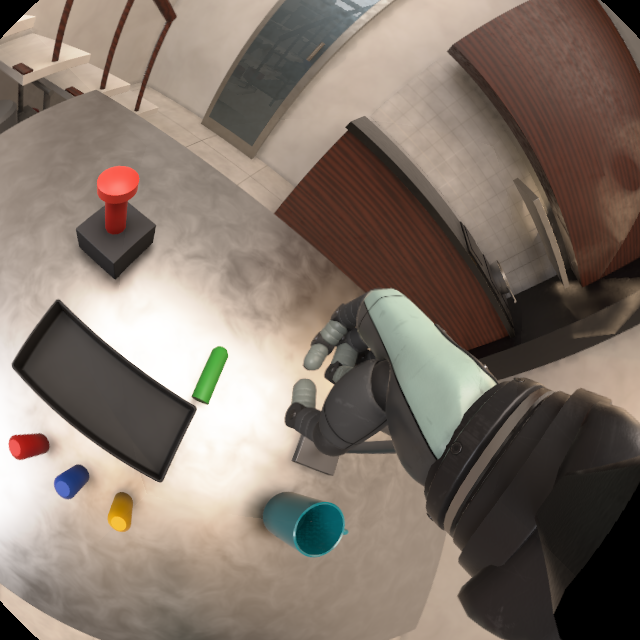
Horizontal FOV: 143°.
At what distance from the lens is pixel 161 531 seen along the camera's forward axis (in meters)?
0.222

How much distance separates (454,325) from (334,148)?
65.32 inches

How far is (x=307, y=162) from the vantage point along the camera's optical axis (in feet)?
6.315

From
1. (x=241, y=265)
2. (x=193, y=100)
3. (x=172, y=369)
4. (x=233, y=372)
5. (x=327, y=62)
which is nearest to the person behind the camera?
(x=172, y=369)

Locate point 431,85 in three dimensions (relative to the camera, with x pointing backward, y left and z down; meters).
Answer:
(-1.138, -0.780, -1.641)

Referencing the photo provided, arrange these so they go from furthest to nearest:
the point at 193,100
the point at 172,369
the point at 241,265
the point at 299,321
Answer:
the point at 193,100
the point at 299,321
the point at 241,265
the point at 172,369

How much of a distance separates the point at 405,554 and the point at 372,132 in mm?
1904

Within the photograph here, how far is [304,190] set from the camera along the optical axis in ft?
4.971

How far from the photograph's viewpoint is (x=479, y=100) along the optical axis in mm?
1082

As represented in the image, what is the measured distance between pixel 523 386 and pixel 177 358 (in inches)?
15.69

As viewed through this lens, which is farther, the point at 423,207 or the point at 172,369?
the point at 423,207

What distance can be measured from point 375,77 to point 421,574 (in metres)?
2.600

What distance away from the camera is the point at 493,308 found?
171.3 centimetres

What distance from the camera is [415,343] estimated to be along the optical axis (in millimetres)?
91

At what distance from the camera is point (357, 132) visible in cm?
110.7

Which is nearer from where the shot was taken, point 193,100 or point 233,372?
point 233,372

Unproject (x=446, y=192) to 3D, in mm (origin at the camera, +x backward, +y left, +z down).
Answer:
(-1743, -1034, -1042)

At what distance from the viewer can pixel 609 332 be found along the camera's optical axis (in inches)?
46.64

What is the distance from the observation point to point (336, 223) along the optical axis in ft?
5.389

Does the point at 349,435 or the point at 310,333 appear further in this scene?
the point at 310,333

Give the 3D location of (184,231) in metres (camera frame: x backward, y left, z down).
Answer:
(-0.419, 0.256, -0.167)

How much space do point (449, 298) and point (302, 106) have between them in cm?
192.0

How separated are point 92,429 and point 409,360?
38.2 cm
